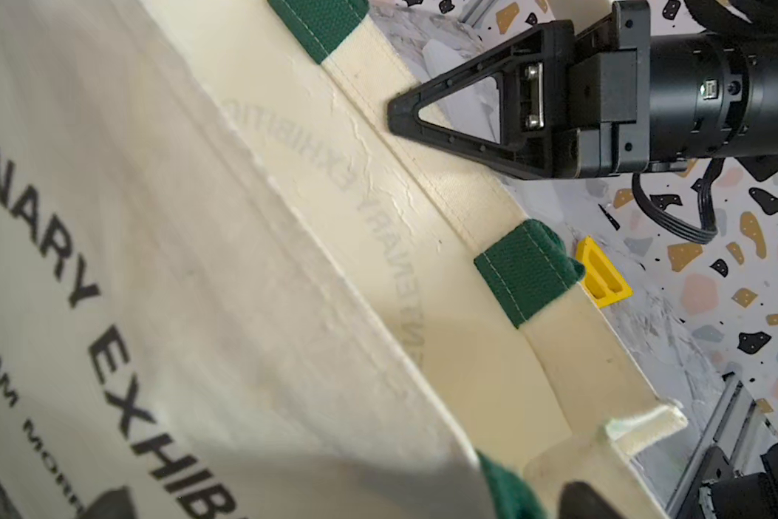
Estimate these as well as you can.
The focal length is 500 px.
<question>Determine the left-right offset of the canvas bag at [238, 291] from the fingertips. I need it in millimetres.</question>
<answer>21 left</answer>
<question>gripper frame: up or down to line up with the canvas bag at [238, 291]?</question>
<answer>up</answer>
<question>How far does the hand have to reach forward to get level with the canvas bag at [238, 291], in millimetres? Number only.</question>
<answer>17</answer>
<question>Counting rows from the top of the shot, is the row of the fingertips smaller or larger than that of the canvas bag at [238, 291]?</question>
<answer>larger</answer>
